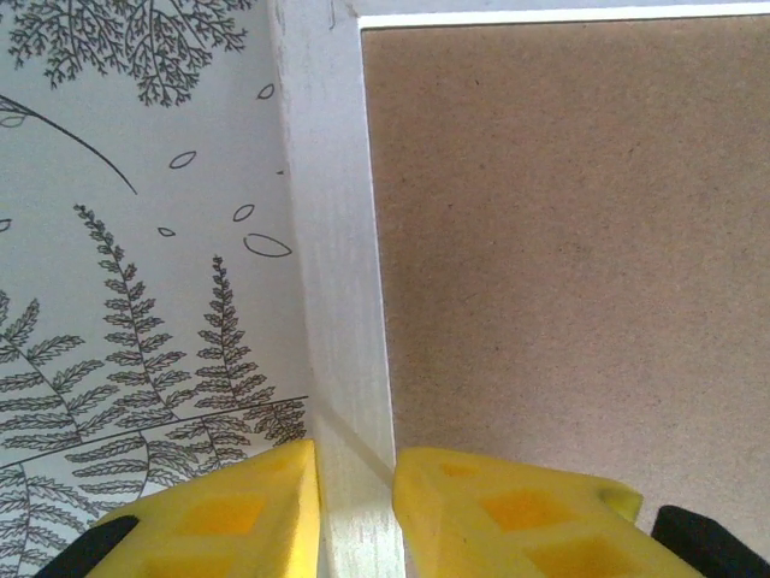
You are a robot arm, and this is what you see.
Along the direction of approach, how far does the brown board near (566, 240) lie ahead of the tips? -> 23 mm or so.
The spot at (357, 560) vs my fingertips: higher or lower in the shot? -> The spot at (357, 560) is lower in the shot.
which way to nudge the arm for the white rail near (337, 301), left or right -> Left, as far as I can tell.
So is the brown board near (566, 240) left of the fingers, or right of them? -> Right, as far as I can tell.
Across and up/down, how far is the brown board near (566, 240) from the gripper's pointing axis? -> It's 35 mm to the right and 39 mm up.
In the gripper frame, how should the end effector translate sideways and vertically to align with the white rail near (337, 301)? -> The sideways and vertical offset from the gripper's axis to the white rail near (337, 301) is 12 mm to the left and 30 mm up.
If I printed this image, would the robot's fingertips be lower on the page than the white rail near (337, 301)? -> Yes.
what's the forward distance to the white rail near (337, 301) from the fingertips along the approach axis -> The white rail near (337, 301) is 11 mm ahead.
